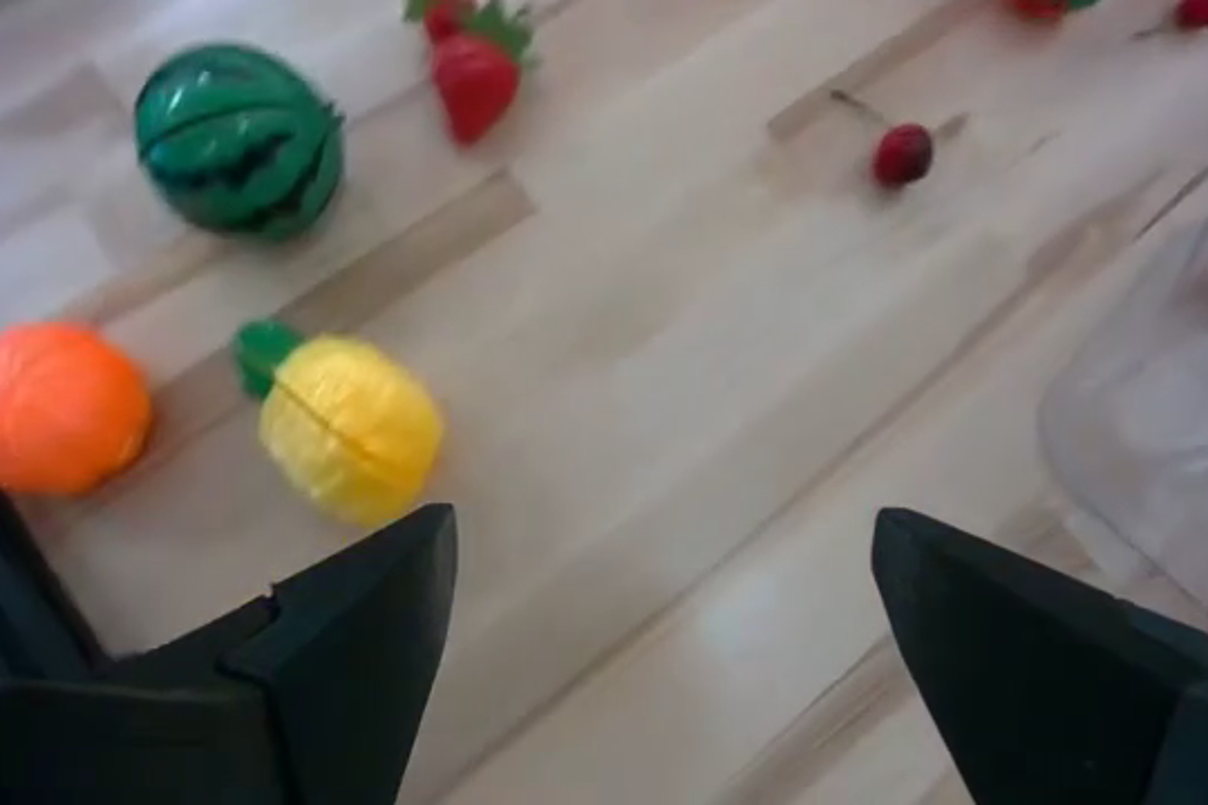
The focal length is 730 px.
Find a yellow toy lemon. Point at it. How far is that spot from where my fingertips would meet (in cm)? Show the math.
Where the fingertips would meet: at (670, 537), depth ≈ 11.0 cm
Yellow toy lemon: at (347, 421), depth ≈ 21.0 cm
Ahead = object depth - fingertip depth = 21.0 - 11.0 = 10.0 cm
Right of the fingertips ≈ -8.4 cm
Down from the fingertips ≈ -1.6 cm
Straight-line distance = √(ahead² + right² + down²) = √(10.0² + (-8.4)² + (-1.6)²) = 13.2 cm
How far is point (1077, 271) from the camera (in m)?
0.293
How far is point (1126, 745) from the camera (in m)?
0.062
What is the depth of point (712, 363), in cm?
27.0
